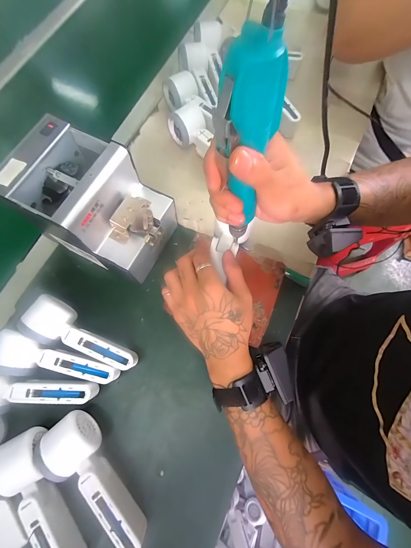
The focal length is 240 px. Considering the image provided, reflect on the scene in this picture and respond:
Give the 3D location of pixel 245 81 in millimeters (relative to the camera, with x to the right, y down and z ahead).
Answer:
(23, -113, 145)

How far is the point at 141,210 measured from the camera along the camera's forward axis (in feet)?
1.038

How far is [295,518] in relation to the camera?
240 millimetres

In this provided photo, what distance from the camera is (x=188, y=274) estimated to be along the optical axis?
0.299 meters

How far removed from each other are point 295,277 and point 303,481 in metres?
0.253

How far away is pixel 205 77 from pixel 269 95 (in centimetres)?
40.9

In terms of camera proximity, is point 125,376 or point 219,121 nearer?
point 219,121

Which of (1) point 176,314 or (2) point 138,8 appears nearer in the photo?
(1) point 176,314

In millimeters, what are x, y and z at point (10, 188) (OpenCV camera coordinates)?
(-221, -96, 269)

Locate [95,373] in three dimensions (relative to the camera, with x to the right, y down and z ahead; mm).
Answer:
(-146, 132, 310)

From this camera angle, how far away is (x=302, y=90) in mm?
501

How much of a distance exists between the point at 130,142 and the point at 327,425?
1.959ft

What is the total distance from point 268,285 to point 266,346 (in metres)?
0.087

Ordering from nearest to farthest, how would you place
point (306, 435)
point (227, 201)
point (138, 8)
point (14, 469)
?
point (227, 201), point (14, 469), point (306, 435), point (138, 8)

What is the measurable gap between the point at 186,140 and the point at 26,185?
279 millimetres

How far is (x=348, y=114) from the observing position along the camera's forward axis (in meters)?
0.479

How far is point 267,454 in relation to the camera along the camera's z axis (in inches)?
10.22

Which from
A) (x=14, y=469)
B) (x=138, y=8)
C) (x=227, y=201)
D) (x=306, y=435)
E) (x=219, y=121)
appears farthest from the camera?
(x=138, y=8)

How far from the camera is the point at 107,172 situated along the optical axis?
281 millimetres

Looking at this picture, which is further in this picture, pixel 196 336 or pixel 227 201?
pixel 196 336

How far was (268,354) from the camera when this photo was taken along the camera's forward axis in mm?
292

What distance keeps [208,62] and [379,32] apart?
11.41 inches

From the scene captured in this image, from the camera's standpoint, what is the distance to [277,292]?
34.4cm
